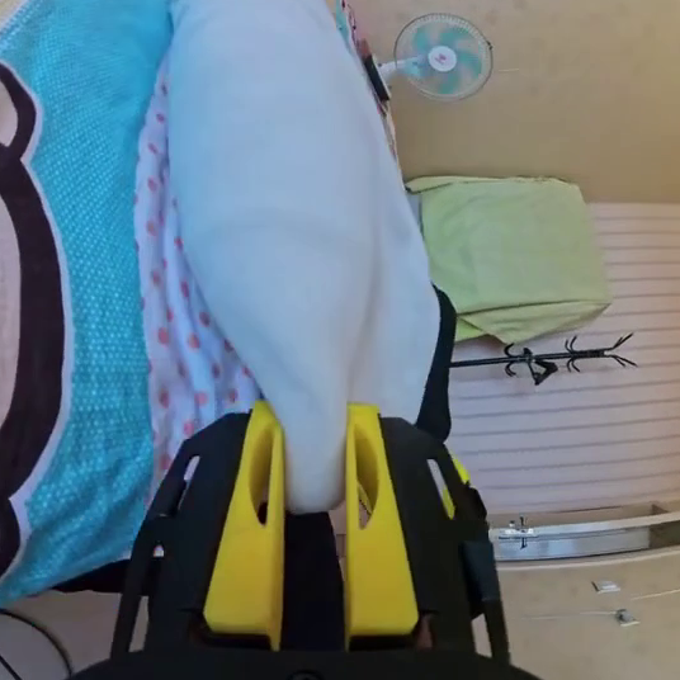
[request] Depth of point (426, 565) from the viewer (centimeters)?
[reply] 6.4 centimeters
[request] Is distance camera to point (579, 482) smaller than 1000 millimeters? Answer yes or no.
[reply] no
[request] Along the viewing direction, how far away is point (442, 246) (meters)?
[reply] 2.359 meters
